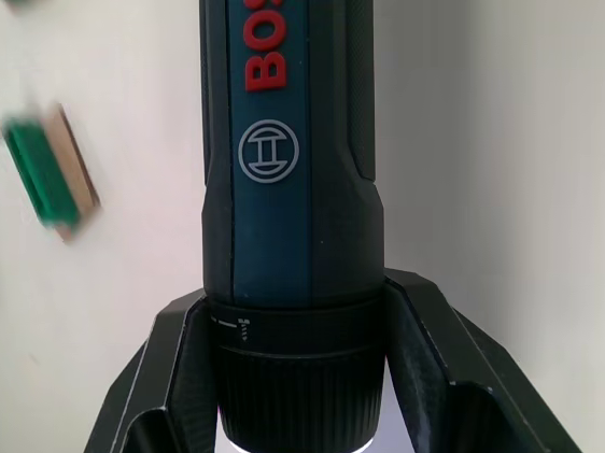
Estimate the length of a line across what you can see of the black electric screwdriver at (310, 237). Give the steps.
Actual span ≈ 3.5 cm
Edge pixels: (204, 239), (382, 236)
Apparent span = √((382 − 204)² + (239 − 236)²) = 178 px
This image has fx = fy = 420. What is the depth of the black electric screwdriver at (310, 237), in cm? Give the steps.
Distance = focal length × actual span / apparent span = 420 × 3.5 / 178 = 8.3 cm
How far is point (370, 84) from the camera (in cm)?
7.9
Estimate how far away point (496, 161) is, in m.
0.113
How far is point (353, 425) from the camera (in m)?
0.085
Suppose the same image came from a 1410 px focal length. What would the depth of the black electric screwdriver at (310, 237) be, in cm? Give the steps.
Distance = focal length × actual span / apparent span = 1410 × 3.5 / 178 = 27.7 cm
